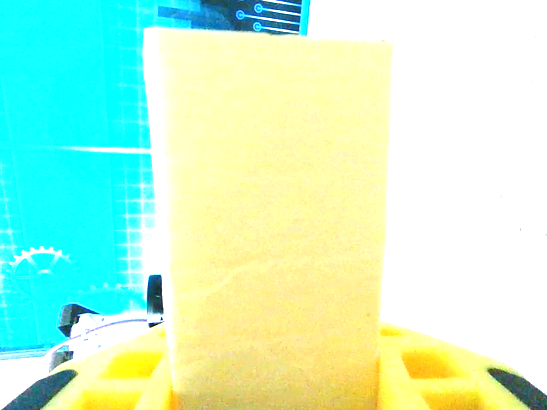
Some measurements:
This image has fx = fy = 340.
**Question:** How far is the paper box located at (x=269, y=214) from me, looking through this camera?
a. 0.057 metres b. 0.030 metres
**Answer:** a

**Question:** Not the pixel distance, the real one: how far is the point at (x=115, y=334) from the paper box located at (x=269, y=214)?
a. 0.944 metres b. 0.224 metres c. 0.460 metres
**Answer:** c

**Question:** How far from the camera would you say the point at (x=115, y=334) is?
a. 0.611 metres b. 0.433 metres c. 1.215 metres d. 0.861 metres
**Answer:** b

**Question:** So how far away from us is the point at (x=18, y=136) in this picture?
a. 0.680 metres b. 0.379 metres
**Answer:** a

